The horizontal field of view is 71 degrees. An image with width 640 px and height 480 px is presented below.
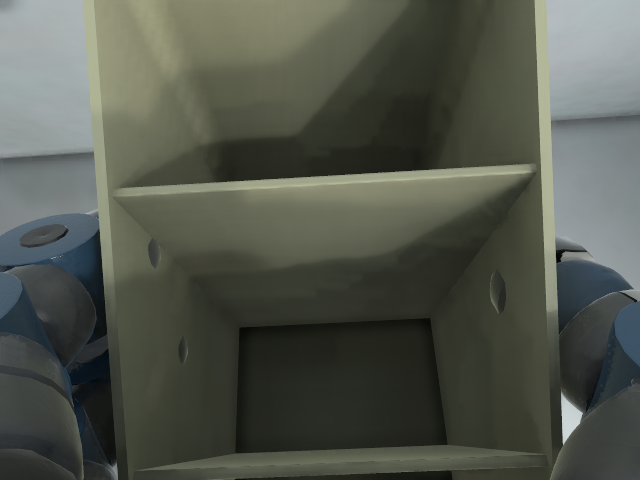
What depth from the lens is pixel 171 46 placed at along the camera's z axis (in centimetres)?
11.2

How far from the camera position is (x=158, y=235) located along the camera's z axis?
101 mm

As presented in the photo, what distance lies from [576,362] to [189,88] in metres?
0.11

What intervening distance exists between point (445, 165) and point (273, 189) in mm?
81

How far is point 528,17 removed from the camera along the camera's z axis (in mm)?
82

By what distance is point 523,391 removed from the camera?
0.308 feet

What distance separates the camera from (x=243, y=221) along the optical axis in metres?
0.10

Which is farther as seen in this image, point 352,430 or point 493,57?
point 352,430

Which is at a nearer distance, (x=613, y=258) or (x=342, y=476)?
(x=342, y=476)

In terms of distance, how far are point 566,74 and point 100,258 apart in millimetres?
851

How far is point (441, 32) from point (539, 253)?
6.2 cm

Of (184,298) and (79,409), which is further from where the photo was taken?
(184,298)

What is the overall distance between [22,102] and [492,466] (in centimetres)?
85.7

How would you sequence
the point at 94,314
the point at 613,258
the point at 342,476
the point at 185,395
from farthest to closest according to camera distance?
1. the point at 613,258
2. the point at 342,476
3. the point at 185,395
4. the point at 94,314

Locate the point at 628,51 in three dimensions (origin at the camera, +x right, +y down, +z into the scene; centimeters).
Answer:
(46.8, -28.6, 68.1)

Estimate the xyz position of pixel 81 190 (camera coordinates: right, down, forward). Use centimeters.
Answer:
(-53.3, -11.1, 100.4)

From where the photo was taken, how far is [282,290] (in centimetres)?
14.2

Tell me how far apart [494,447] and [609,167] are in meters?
1.08

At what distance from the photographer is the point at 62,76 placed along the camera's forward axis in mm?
642

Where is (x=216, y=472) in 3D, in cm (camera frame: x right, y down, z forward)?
(-2.0, 4.5, 8.6)

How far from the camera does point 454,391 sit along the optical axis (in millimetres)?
151

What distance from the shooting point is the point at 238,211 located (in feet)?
0.30

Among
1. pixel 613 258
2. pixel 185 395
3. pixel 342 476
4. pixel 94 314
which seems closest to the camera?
pixel 94 314
